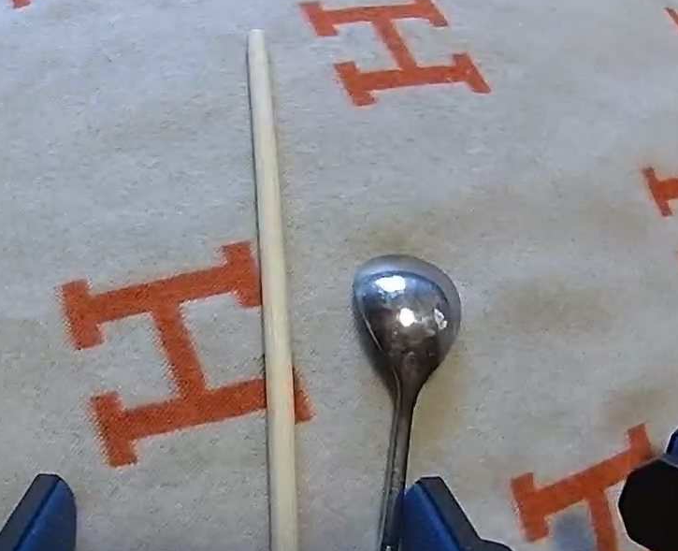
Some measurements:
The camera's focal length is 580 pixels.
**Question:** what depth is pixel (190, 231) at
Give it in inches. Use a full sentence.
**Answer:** Pixel (190, 231) appears at a camera distance of 5.3 in.

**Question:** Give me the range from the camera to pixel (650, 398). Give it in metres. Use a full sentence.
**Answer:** Pixel (650, 398) sits 0.142 m from the camera.

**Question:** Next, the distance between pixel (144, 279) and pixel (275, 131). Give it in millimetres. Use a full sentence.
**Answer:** distance from pixel (144, 279) to pixel (275, 131) is roughly 53 mm

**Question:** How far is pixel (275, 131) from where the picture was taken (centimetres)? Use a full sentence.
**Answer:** Pixel (275, 131) appears at a camera distance of 14.9 cm.

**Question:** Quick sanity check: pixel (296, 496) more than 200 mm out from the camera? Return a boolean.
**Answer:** false

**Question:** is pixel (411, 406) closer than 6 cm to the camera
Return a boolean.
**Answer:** false

